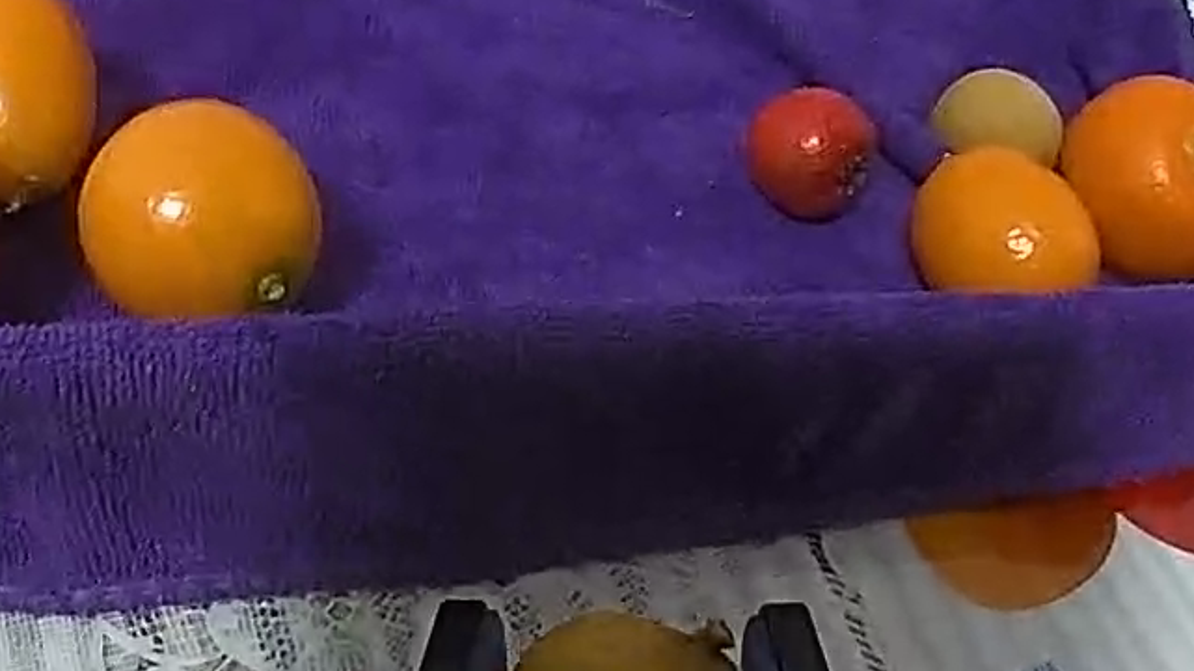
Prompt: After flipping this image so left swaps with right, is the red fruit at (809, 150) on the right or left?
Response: Left

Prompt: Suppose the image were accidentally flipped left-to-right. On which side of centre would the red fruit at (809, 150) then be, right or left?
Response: Left

